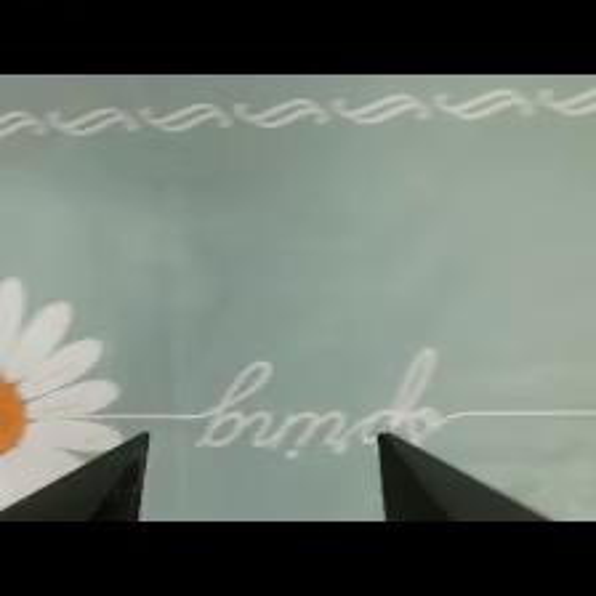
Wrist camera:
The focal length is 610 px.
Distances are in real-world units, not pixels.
Operator: Straight-line distance, point <246, 222> to point <533, 333>?
Robot: Approximately 119 mm.
Operator: Please estimate how far point <309, 304> lies from point <373, 413>.
Robot: Approximately 53 mm.
Operator: If I drew a straight line from point <35, 152> to point <235, 288>, how long would it be?
Robot: Approximately 94 mm.
